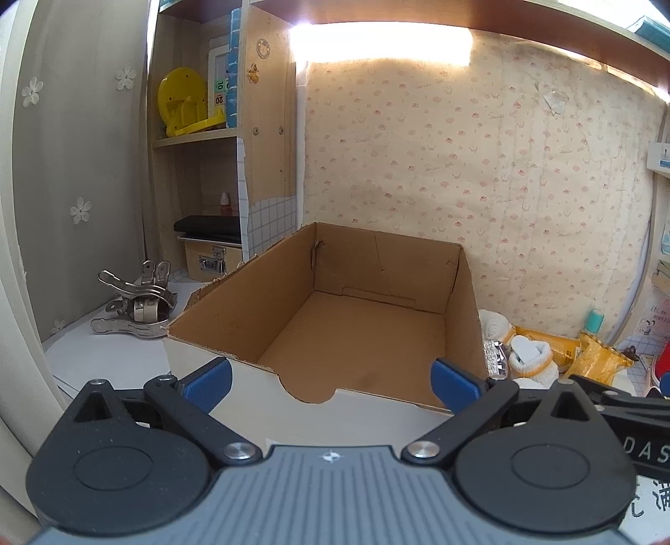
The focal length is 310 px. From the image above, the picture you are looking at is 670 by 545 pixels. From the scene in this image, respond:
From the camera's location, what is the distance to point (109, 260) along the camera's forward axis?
401 millimetres

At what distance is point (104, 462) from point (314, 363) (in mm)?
326

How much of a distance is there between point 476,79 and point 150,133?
1.655 ft

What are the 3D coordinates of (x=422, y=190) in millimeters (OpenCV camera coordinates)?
(133, -134, 421)

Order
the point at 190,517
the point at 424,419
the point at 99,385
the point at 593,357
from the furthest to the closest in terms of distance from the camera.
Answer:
the point at 593,357
the point at 424,419
the point at 99,385
the point at 190,517

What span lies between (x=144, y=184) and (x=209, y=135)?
0.554ft

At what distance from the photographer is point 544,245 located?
376mm

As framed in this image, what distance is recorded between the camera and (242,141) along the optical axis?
1.161 feet

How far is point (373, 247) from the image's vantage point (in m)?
0.455

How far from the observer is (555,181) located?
33.3cm

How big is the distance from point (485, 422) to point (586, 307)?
486 mm

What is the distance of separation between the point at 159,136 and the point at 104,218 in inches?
6.46

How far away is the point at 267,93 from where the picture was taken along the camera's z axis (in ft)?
1.204

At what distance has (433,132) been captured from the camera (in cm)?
38.1

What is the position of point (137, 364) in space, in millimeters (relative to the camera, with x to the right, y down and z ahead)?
(-236, 98, 320)

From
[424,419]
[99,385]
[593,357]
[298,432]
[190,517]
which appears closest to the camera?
[190,517]

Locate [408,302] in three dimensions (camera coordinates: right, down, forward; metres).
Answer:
(0.122, 0.029, 0.474)

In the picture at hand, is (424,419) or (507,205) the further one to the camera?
(507,205)

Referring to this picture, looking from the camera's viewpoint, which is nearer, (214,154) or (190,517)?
(190,517)

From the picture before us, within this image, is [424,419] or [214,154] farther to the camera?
[214,154]

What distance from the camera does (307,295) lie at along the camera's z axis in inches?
19.61

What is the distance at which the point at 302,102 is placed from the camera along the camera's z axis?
43.2 cm

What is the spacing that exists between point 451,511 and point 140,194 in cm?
56.5
